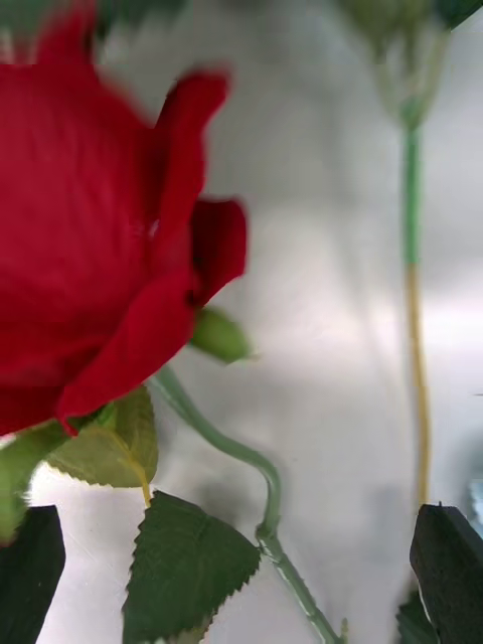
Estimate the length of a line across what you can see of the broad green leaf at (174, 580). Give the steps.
True span ≈ 2.3 cm
Edge pixels: (133, 563), (224, 602)
Span in the image = √((224 − 133)² + (602 − 563)²) = 99 px
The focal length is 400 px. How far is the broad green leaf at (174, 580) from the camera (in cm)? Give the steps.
Depth = focal length × true span ÷ span in the image = 400 × 2.3 ÷ 99 = 9.3 cm
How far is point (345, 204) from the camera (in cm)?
12.8
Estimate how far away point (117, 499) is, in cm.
13.3
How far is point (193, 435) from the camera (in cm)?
13.3
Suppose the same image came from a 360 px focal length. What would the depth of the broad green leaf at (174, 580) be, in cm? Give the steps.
Depth = focal length × true span ÷ span in the image = 360 × 2.3 ÷ 99 = 8.4 cm
